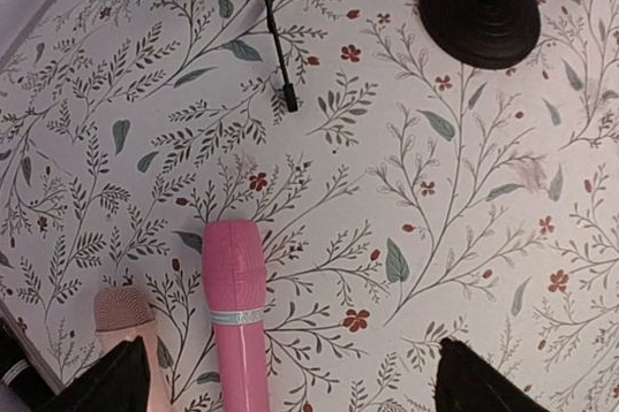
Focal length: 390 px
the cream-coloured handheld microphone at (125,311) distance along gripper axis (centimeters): 12
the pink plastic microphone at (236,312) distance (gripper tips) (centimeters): 16
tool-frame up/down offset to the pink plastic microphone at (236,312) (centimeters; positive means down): 10
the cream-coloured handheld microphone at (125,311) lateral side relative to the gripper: left
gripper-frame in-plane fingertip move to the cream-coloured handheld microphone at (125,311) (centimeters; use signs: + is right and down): -12, 11
